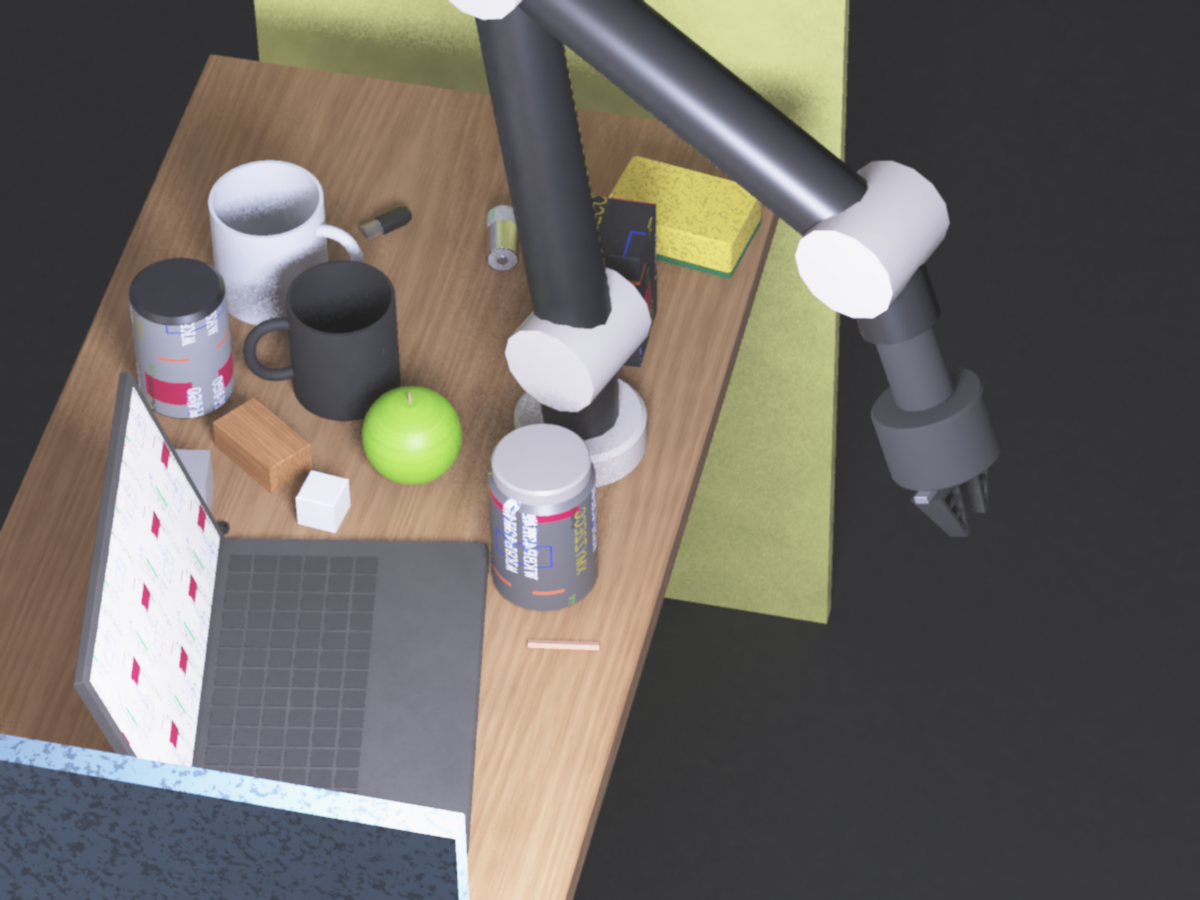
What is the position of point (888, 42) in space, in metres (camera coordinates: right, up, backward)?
(0.311, 0.439, -5.171)

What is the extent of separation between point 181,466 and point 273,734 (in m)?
0.222

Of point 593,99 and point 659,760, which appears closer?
point 593,99

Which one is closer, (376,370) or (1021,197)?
(376,370)

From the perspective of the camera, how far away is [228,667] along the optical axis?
3.529 metres

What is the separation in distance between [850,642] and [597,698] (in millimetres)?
1077

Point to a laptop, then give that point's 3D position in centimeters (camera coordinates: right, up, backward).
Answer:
(276, 640), at (-23.9, -14.1, -354.6)

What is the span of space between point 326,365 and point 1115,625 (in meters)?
1.164

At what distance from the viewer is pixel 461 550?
3608mm

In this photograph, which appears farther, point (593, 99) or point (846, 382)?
point (846, 382)

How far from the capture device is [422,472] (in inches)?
143.19

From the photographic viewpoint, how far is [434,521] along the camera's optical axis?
3646mm

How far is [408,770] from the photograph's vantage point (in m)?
3.458

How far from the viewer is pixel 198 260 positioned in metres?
3.692

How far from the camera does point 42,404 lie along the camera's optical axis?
15.769ft

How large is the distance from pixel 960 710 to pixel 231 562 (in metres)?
1.106

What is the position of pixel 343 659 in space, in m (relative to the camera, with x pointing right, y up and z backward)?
(-0.189, -0.154, -3.533)

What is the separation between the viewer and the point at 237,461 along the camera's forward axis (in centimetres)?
368.6
